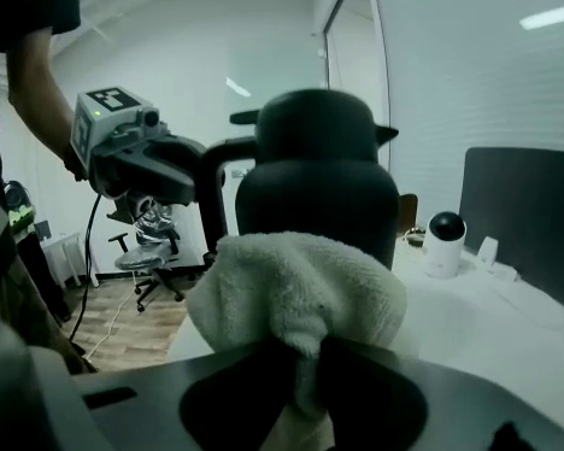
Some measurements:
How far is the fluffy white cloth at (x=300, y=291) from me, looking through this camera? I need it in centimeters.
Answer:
9.2
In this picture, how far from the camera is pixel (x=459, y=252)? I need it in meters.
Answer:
0.226
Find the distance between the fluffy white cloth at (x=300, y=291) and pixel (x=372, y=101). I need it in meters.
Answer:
1.904
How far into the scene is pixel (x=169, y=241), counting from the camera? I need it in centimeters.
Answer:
179.0
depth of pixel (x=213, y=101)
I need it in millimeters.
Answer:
1666
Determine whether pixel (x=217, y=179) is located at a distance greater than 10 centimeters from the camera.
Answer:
yes
